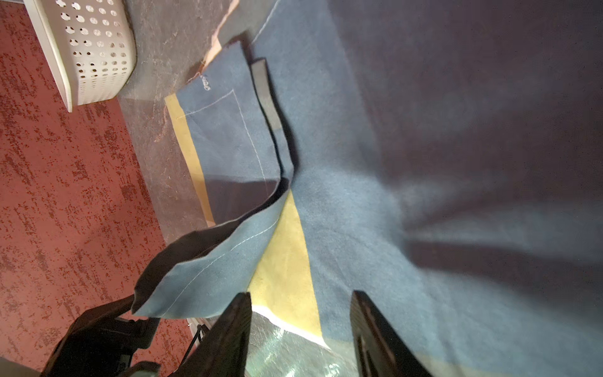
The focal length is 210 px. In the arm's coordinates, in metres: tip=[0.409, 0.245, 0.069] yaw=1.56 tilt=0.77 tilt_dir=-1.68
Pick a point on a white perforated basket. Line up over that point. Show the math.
White perforated basket: pixel (82, 29)
Going straight down, the gripper lands at: (359, 249)
Gap right in the picture ≈ -0.361 m
Gap up in the picture ≈ 0.149 m
Picture right, in the arm's axes = (cos(yaw), sin(yaw)) = (cos(1.56), sin(1.56)) = (0.011, 1.000)
Picture up, in the arm's axes = (-sin(yaw), cos(yaw)) = (-1.000, 0.011)
Move = gap right · picture right + gap up · picture up = -0.361 · (0.011, 1.000) + 0.149 · (-1.000, 0.011) = (-0.153, -0.359) m
New position = tip + move = (0.409, 0.245) + (-0.153, -0.359) = (0.256, -0.114) m
Length of the move = √((-0.153)² + (-0.359)²) = 0.390 m
Lined up to begin with (within 0.02 m)? 0.390 ≥ 0.02, so no
